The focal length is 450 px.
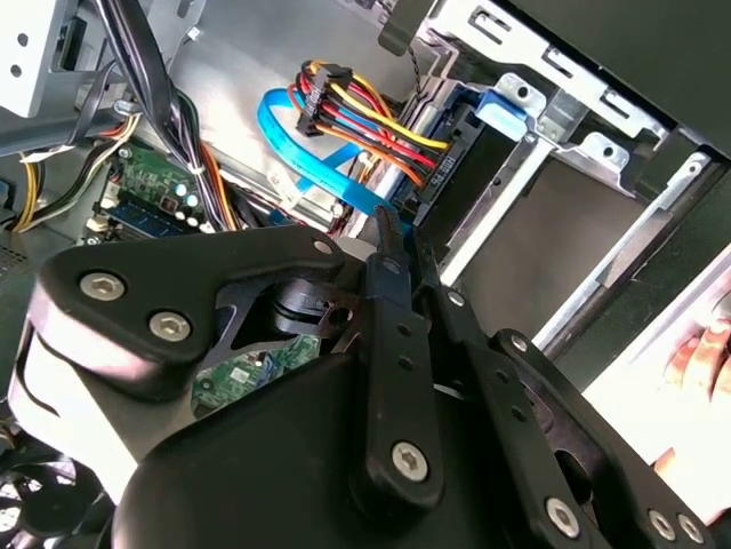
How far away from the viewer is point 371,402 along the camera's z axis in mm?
73

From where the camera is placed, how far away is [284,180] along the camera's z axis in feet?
0.856

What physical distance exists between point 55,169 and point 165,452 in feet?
1.065

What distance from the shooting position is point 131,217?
29.4 centimetres

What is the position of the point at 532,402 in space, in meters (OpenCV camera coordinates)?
(0.041, 0.032, 0.109)

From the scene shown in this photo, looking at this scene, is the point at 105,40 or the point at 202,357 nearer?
the point at 202,357

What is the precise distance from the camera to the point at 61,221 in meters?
0.327

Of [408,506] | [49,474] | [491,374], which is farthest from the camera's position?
[49,474]

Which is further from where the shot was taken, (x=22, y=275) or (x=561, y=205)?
(x=22, y=275)

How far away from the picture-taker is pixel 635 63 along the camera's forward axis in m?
0.125

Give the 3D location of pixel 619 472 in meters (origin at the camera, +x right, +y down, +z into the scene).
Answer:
(0.051, 0.040, 0.089)

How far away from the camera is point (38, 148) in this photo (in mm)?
217

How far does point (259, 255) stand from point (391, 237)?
5.4cm

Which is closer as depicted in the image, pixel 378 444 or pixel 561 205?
pixel 378 444

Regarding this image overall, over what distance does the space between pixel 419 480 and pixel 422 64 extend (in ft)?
0.898

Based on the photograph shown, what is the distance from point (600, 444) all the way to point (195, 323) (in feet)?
0.281

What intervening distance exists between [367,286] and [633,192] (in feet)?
0.328

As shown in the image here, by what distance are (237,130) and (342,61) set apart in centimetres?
8.4

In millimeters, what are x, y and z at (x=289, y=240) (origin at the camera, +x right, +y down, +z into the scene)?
(-18, -7, 110)

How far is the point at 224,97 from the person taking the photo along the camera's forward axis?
0.297 metres

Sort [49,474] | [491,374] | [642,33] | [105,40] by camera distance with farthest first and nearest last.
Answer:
[49,474]
[105,40]
[642,33]
[491,374]

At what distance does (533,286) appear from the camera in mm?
232

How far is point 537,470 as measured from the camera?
0.073 m
